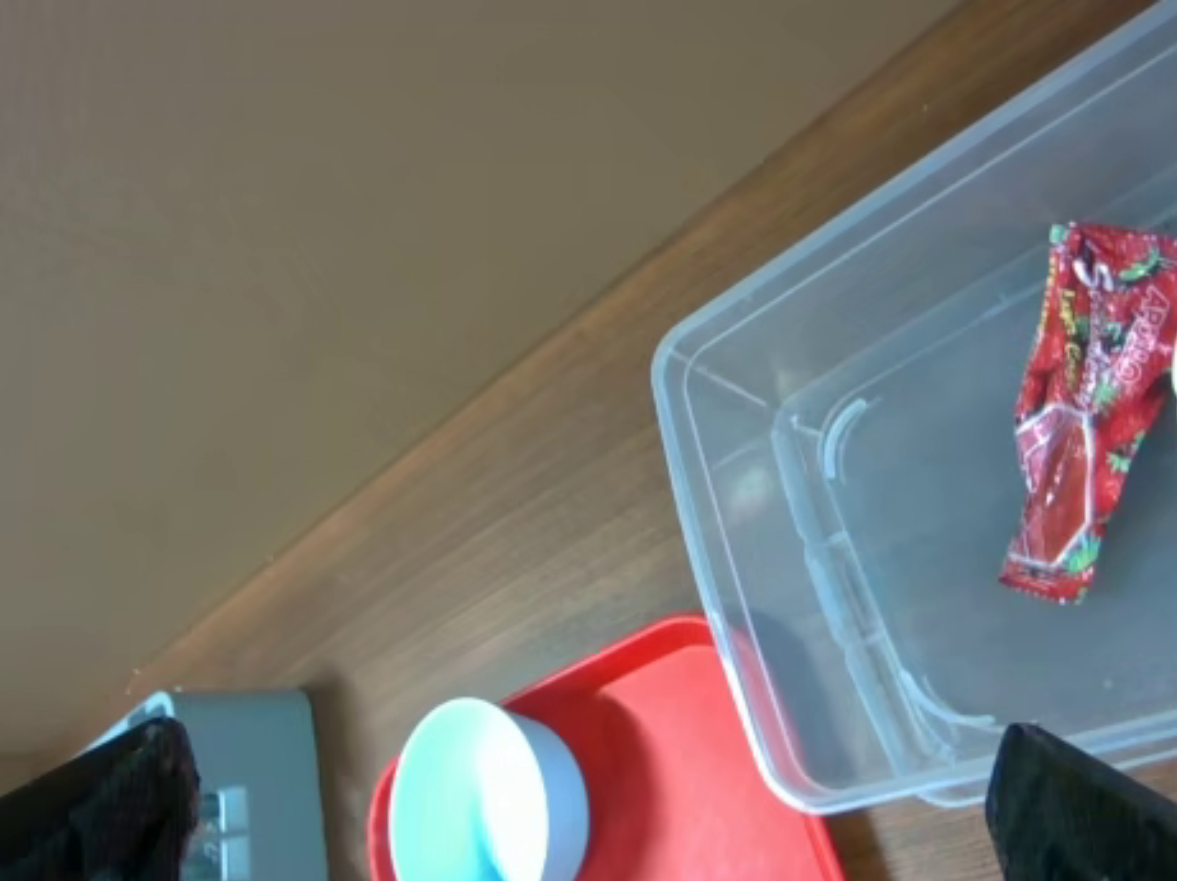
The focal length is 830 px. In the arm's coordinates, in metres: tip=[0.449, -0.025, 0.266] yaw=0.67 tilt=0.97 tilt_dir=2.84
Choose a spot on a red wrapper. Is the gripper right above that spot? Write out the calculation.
Red wrapper: at (1124, 271)
Spot straight below the gripper: (1074, 747)
Offset right in the image ~ 0.047 m
Offset up in the image ~ 0.162 m
Image right, in the arm's axes = (cos(yaw), sin(yaw)) = (cos(0.67), sin(0.67)) = (0.784, 0.621)
Image up, in the arm's axes = (-sin(yaw), cos(yaw)) = (-0.621, 0.784)
Move = offset right * image right + offset up * image up = 0.047 * (0.784, 0.621) + 0.162 * (-0.621, 0.784) = (-0.064, 0.156) m
Goal = tip + move = (0.449, -0.025) + (-0.064, 0.156) = (0.385, 0.131) m
Distance to move = sqrt((-0.064)**2 + 0.156**2) = 0.169 m
Lined up (within 0.02 m)? 0.169 >= 0.02, so no
